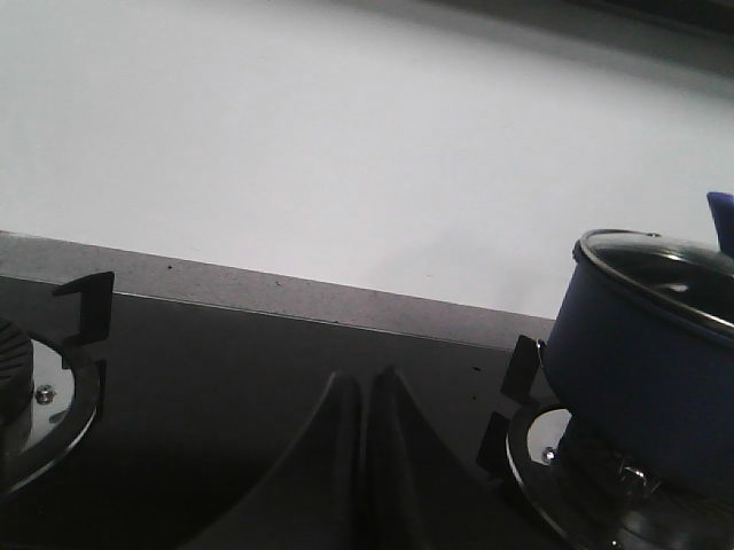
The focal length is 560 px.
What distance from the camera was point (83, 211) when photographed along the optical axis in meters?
0.519

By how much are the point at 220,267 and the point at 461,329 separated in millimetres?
240

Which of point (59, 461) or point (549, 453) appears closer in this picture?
point (59, 461)

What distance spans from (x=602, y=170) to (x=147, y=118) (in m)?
0.431

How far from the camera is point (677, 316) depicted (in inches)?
10.29

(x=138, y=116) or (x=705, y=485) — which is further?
(x=138, y=116)

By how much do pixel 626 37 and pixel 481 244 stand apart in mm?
230

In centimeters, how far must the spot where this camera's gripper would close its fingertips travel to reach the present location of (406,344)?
36.9

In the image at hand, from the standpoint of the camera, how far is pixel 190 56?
1.570 feet

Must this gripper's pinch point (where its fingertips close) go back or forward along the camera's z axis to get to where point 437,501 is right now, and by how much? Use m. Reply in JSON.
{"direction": "back", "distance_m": 0.047}

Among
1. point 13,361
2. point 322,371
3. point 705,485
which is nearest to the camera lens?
point 705,485

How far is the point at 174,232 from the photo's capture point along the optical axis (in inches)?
21.11

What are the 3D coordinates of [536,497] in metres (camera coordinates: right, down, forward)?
(0.099, 0.145, 0.336)

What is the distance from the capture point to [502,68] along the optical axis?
1.693 ft

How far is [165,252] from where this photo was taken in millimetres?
543

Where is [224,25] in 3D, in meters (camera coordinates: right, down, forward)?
(-0.119, -0.188, 0.474)

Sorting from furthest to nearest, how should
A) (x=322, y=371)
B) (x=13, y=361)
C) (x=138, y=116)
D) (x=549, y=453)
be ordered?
(x=138, y=116), (x=322, y=371), (x=549, y=453), (x=13, y=361)

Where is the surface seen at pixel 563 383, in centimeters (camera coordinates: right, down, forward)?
(11.4, 7.6, 33.1)

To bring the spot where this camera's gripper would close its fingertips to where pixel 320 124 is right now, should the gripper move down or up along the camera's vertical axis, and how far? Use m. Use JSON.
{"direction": "up", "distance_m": 0.149}

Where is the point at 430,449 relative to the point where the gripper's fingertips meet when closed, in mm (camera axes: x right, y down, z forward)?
(9, -5, -35)

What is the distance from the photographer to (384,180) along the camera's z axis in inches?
21.32

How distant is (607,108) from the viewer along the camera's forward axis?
0.541 m

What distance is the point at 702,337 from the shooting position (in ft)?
0.842

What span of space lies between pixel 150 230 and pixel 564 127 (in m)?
0.404

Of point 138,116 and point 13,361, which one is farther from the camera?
point 138,116

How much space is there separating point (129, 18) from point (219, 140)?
11.7 cm

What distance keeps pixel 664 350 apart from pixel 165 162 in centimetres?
42.1
